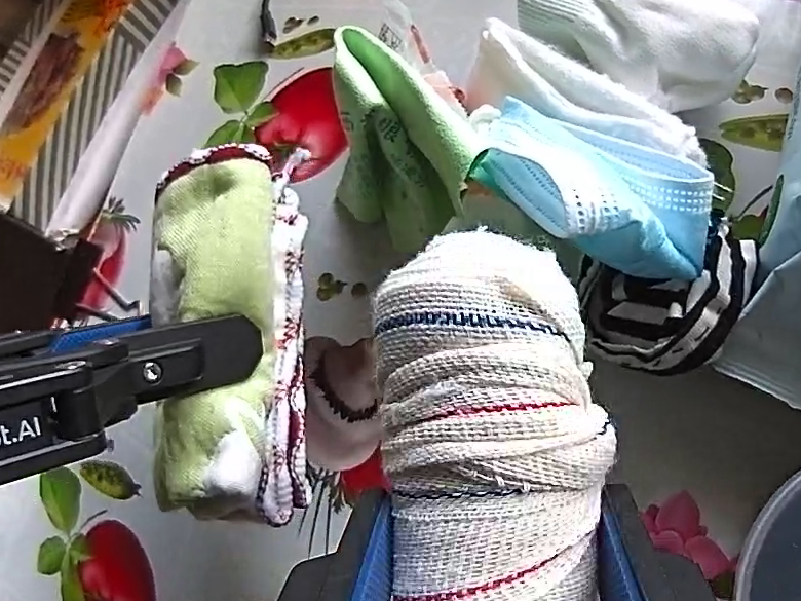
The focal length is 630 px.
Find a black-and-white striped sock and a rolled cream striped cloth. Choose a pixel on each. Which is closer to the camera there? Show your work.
Black-and-white striped sock: pixel (665, 311), depth ≈ 17.9 cm
Rolled cream striped cloth: pixel (491, 455), depth ≈ 10.2 cm
Comparison: 10.2 < 17.9
Closer to the camera: rolled cream striped cloth
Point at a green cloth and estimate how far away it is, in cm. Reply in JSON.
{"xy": [398, 147], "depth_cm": 21.1}
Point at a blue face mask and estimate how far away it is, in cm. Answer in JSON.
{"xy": [594, 198], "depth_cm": 14.5}
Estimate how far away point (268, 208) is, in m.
0.177
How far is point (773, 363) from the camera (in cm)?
16.5
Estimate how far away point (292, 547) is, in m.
0.236
